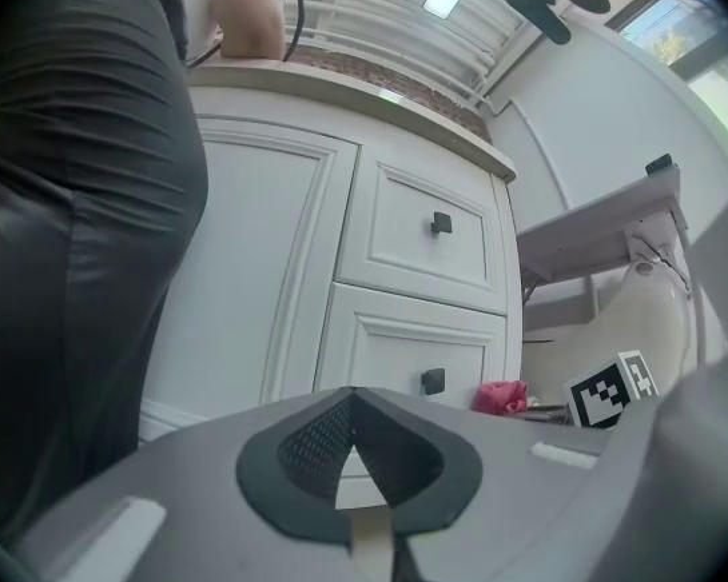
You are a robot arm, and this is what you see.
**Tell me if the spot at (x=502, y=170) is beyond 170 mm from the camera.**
Yes

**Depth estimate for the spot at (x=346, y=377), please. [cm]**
The depth is 20.3 cm.

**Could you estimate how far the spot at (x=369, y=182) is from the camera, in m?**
Roughly 0.264 m.

